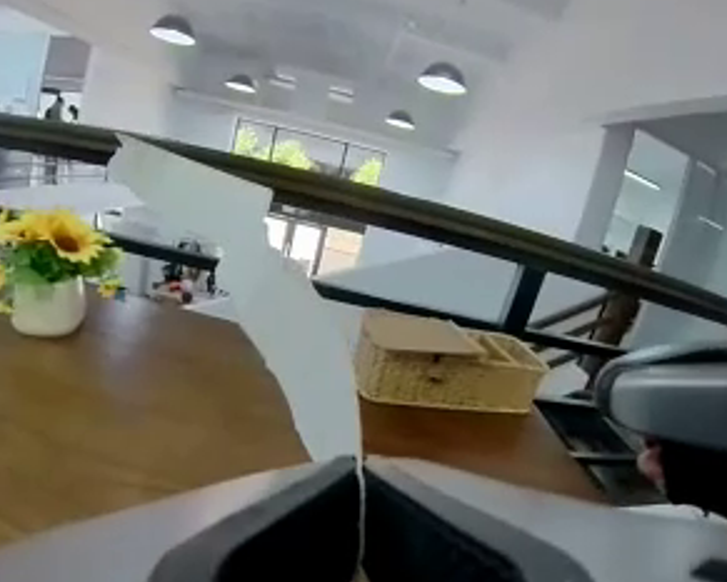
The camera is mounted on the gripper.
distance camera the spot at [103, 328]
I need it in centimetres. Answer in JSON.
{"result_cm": 51}

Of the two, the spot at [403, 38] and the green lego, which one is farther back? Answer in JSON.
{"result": null}

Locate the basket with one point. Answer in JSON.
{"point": [448, 368]}

